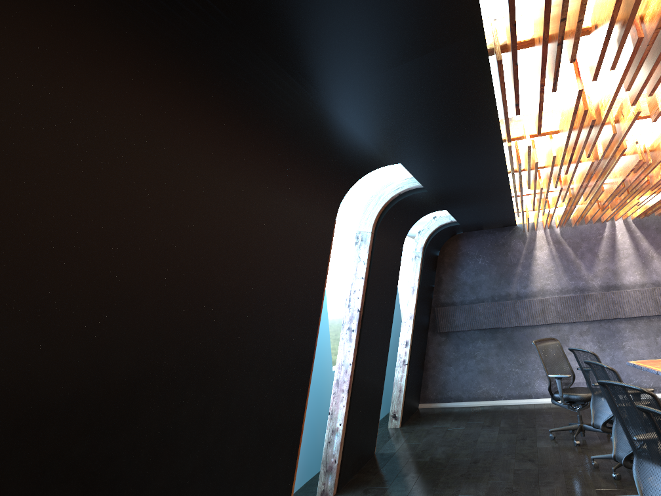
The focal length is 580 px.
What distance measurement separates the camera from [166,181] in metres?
2.74

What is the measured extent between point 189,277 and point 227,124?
836 mm

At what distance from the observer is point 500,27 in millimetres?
2883

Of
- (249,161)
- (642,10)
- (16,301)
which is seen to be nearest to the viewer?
(16,301)

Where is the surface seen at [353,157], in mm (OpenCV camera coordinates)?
(186, -716, 4534)

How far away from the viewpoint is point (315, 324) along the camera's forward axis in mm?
5032

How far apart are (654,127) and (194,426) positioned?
237 inches

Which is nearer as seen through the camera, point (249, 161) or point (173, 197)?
point (173, 197)

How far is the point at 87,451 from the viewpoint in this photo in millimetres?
2574

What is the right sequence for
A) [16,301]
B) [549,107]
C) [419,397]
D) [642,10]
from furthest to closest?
[419,397] → [549,107] → [642,10] → [16,301]

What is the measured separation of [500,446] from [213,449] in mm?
5172

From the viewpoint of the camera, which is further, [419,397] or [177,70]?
[419,397]

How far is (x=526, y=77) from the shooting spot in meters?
4.62

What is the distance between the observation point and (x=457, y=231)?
10.6 meters

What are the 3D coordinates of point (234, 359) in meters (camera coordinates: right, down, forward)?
(-0.60, 0.68, 3.72)

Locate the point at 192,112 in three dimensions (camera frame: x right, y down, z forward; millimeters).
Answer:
(-674, -657, 2741)

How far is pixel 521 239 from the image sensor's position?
35.0ft

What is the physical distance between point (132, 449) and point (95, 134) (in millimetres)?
1512

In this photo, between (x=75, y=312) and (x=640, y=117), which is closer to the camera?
(x=75, y=312)

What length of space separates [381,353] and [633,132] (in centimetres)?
408

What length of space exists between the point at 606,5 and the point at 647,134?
12.6 ft

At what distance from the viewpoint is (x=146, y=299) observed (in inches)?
109

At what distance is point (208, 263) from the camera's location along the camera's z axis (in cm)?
323
